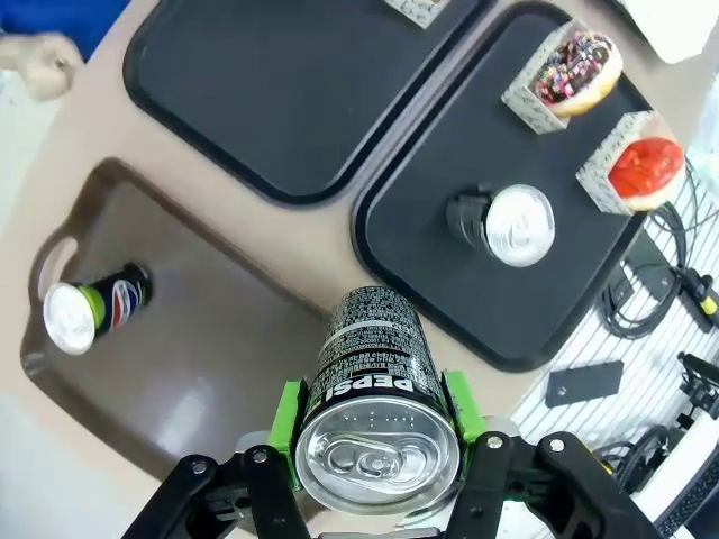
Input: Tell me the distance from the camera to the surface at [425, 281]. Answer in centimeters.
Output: 37.9 cm.
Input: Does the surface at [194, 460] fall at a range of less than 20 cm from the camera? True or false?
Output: True.
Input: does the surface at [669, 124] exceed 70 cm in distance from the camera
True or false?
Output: False.
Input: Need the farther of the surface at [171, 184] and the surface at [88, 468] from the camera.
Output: The surface at [88, 468].
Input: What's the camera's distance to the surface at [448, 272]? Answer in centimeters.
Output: 37.9 cm.
